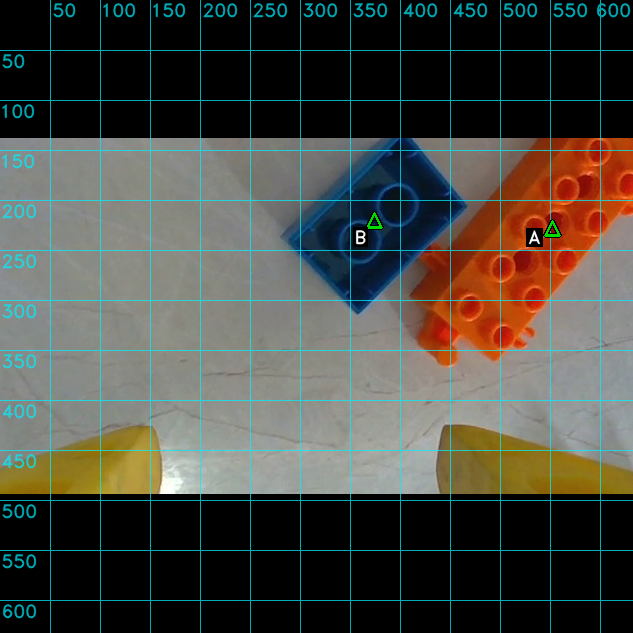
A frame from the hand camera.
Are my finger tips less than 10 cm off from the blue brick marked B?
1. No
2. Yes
2
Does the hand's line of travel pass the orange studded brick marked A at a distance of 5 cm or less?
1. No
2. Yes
1
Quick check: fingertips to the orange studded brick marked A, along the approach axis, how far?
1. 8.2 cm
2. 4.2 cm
1
